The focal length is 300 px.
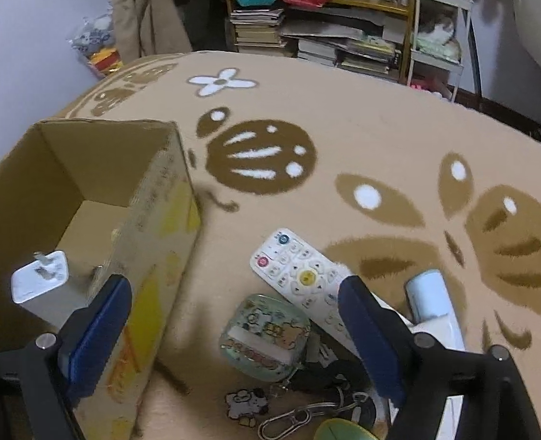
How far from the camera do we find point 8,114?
2.525ft

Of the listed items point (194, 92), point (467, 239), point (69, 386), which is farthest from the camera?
point (194, 92)

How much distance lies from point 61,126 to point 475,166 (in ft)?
1.397

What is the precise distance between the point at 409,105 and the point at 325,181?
0.204m

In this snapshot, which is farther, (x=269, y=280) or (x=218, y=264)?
(x=218, y=264)

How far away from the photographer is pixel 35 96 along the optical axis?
84.6cm

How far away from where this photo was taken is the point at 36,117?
892 millimetres

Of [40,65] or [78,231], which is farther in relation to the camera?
[40,65]

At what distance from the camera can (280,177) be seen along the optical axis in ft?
0.939

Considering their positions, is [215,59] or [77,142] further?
[215,59]

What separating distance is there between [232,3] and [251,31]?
0.135 metres

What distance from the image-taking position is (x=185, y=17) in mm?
963

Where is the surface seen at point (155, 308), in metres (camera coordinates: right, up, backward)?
(-0.075, -0.060, -0.181)

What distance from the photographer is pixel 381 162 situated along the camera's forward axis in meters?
0.297

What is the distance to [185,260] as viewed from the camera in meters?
0.229

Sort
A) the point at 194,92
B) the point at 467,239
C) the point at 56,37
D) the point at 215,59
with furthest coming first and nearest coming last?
the point at 56,37 → the point at 215,59 → the point at 194,92 → the point at 467,239

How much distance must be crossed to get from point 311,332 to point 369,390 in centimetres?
6.2

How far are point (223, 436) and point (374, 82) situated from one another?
18.52 inches

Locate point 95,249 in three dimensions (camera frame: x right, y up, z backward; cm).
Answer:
(-15.9, -3.0, -23.8)

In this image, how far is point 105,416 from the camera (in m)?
0.121

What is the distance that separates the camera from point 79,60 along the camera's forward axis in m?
0.952

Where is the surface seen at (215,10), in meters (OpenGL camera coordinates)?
(-0.206, 0.866, -1.001)

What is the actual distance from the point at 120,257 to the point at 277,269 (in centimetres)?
11.7
